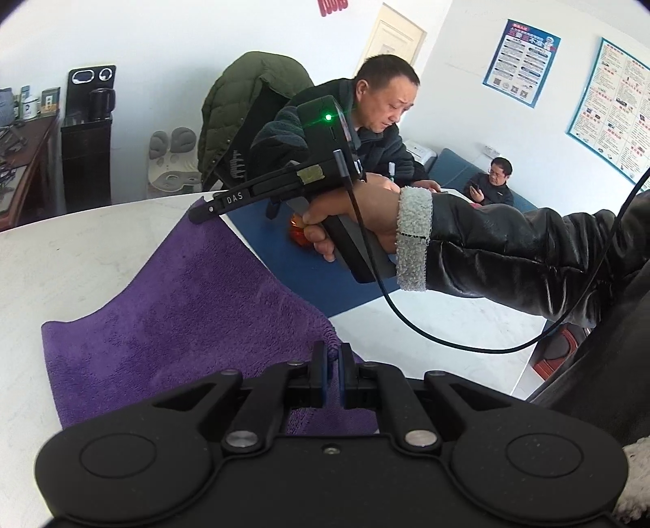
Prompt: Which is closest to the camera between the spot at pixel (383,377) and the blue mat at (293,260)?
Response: the spot at pixel (383,377)

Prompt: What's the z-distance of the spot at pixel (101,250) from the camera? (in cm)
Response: ~37.5 cm

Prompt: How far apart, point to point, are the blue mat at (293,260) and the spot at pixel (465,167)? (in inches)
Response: ~112.7 in

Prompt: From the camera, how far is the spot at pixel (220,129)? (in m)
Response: ~1.110 m

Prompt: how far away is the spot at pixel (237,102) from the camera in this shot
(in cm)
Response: ~106.5 cm

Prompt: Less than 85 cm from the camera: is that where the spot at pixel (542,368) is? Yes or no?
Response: no

